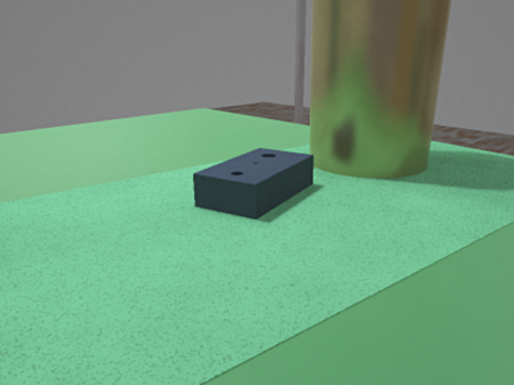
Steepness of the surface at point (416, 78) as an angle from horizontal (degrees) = 89
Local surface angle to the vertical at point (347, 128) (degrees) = 1
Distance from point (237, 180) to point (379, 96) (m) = 0.144
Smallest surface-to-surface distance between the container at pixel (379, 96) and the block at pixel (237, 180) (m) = 0.036
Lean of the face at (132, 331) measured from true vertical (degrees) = 90
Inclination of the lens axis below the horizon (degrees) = 18
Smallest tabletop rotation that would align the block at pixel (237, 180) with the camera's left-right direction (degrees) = 59
